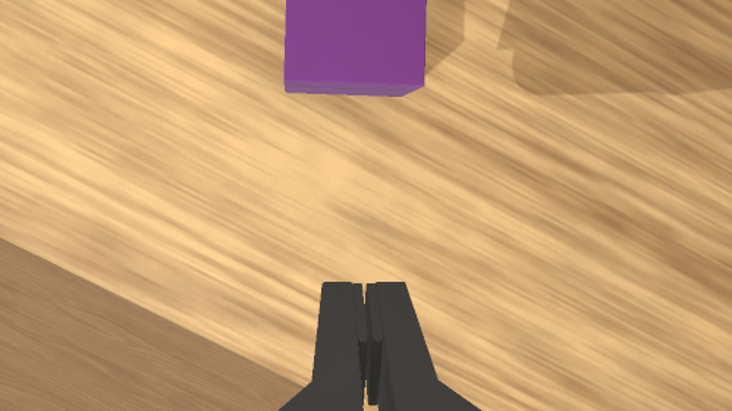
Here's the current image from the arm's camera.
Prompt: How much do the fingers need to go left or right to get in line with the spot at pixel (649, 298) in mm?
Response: right: 183 mm

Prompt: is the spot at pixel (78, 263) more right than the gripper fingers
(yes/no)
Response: no

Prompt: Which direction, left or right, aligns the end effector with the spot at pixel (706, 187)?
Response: right

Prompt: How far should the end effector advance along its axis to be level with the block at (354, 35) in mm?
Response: about 135 mm

